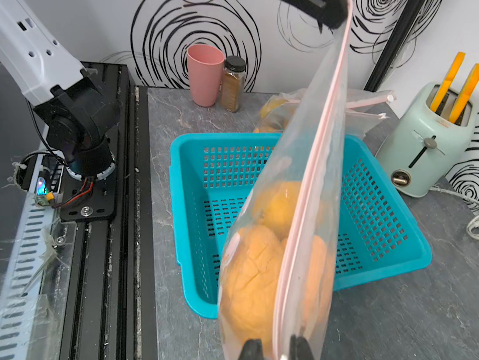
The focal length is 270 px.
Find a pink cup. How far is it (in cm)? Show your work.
Position in the image: (205, 56)
Edges: (188, 75), (221, 75)
Apparent span = 221 - 188 = 33 px
True span: about 7.2 cm
Distance from the camera = focal length * true span / apparent span = 270 * 7.2 / 33 = 58.9 cm
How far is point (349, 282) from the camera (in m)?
0.33
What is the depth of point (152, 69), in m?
0.67
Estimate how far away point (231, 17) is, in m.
0.64
